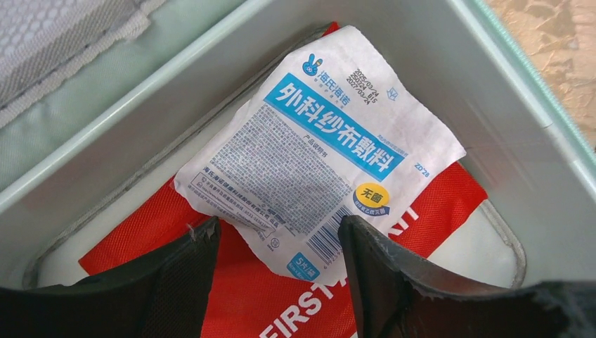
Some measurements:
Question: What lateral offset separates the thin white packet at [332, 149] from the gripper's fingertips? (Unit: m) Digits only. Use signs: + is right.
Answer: 0.021

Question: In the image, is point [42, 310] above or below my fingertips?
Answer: below

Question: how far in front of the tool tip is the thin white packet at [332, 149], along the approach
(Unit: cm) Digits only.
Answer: 2.0

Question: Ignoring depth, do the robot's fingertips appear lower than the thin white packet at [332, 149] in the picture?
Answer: yes

